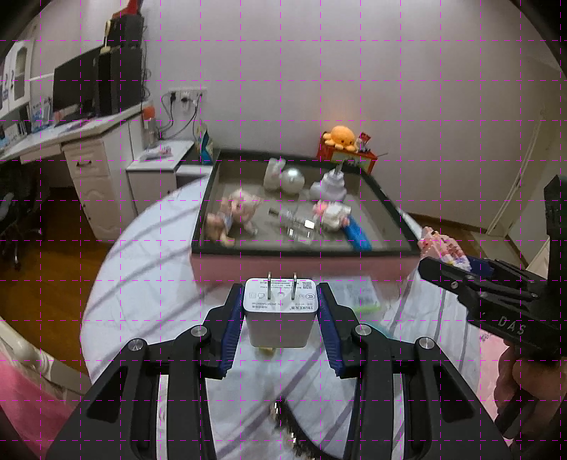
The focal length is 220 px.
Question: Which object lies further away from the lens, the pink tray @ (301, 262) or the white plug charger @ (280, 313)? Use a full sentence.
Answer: Comparing the pink tray @ (301, 262) with the white plug charger @ (280, 313), the object at greater depth is the pink tray.

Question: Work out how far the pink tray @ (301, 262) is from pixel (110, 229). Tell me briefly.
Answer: Straight-line distance, the pink tray @ (301, 262) to pixel (110, 229): 1.266 m.

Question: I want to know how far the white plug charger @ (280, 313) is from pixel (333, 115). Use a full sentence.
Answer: A straight line from the white plug charger @ (280, 313) to pixel (333, 115) would be 1.375 m long.

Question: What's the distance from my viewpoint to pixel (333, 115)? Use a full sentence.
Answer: Seen from the camera, pixel (333, 115) lies at a depth of 1.186 m.

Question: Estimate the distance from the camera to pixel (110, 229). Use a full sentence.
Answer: The camera sees pixel (110, 229) at a depth of 0.991 m.

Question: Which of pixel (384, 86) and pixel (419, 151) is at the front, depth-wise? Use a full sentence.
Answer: Of pixel (384, 86) and pixel (419, 151), nearest the camera position is pixel (384, 86).

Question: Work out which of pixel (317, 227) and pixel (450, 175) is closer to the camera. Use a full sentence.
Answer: Looking at pixel (317, 227) and pixel (450, 175), what sits nearer the lens is pixel (317, 227).

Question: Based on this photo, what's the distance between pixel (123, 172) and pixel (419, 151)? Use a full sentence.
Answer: Pixel (419, 151) lies at a distance from pixel (123, 172) of about 1.973 m.

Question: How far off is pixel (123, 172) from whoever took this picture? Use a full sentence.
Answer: Pixel (123, 172) lies at roughly 0.898 m from the camera.

